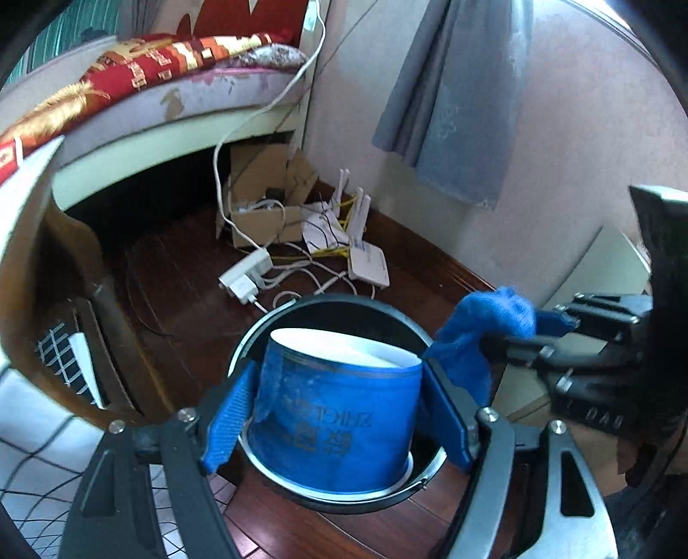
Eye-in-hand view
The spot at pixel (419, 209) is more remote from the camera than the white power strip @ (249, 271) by 13.2 centimetres.
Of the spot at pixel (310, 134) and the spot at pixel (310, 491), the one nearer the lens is the spot at pixel (310, 491).
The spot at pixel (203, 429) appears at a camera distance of 6.7 centimetres.
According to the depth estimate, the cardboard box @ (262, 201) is 78.4 centimetres from the camera.
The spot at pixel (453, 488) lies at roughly 36.6 centimetres from the camera.
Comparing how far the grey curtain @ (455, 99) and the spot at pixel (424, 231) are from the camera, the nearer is the grey curtain @ (455, 99).
